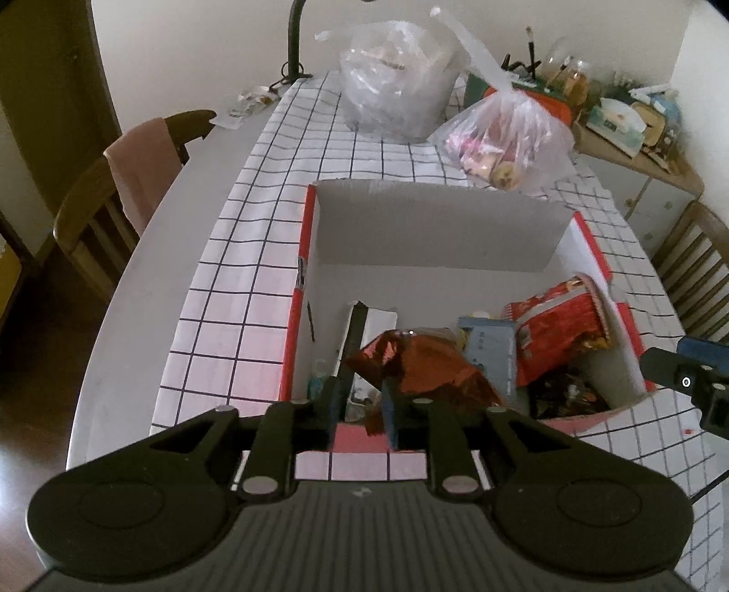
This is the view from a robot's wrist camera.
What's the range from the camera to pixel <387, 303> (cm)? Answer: Its depth is about 34.8 cm.
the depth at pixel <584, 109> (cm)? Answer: Pixel <584, 109> sits about 67.1 cm away.
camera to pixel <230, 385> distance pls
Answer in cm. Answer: It's about 28.8 cm away.
